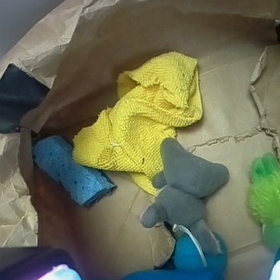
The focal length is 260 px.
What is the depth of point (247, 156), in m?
0.215
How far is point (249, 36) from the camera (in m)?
0.218
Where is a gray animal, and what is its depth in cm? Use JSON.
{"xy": [184, 189], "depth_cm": 18.2}
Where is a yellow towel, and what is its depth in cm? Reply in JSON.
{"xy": [146, 118], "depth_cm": 20.5}
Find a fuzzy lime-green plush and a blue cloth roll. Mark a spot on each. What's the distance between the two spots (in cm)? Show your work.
Fuzzy lime-green plush: pixel (278, 199), depth: about 17.9 cm
Blue cloth roll: pixel (74, 172), depth: about 20.5 cm
Offset across the image: about 15.3 cm
Depth offset = 20.5 - 17.9 = 2.6 cm
Distance = sqrt(offset across the image^2 + depth offset^2) = sqrt(15.3^2 + 2.6^2) = 15.5 cm
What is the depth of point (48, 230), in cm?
20.4
